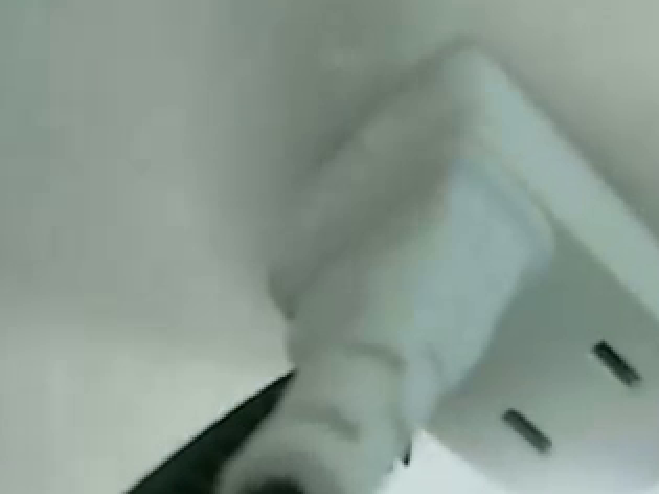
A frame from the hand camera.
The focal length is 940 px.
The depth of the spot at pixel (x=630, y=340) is 0.104 m.
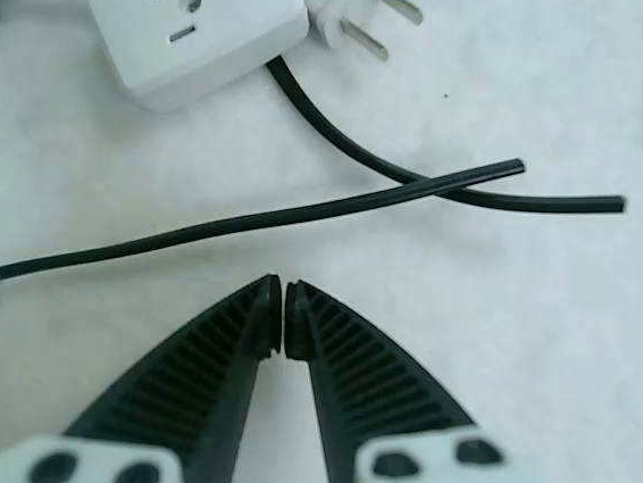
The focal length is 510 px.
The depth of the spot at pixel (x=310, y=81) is 0.142 m.
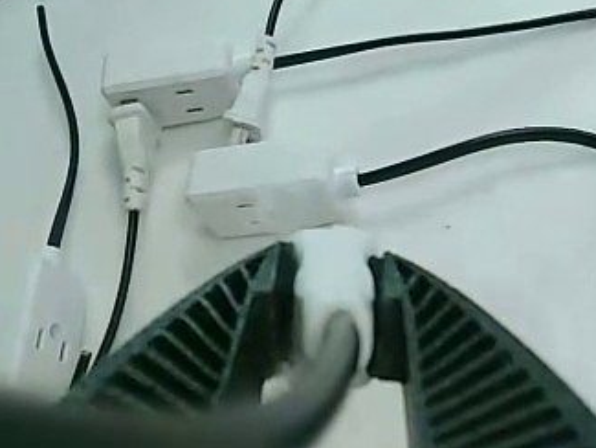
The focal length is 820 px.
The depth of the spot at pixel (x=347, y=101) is 0.305 m.
